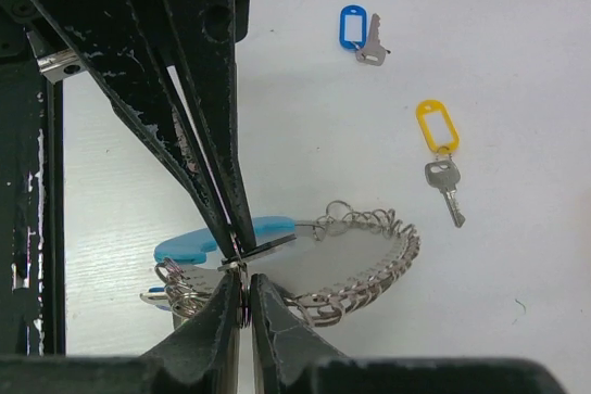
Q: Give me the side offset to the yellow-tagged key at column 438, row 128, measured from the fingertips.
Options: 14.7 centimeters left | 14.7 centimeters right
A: 14.7 centimeters right
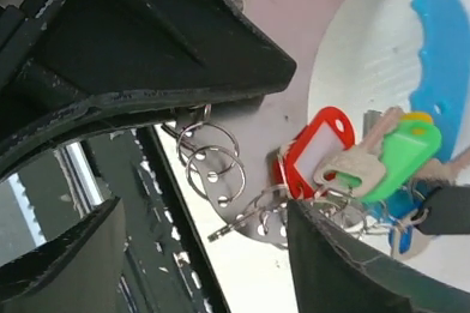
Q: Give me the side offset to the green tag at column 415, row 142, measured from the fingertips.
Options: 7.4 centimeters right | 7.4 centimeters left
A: 7.4 centimeters right
